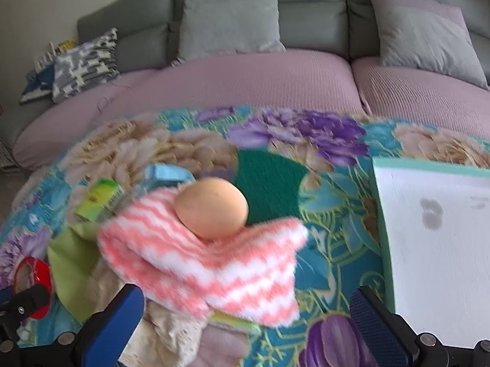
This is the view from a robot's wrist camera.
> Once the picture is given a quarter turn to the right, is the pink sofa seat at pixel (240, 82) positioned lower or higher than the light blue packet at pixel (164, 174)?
Lower
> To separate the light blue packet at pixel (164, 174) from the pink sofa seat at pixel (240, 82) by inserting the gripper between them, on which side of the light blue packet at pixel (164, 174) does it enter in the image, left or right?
Right
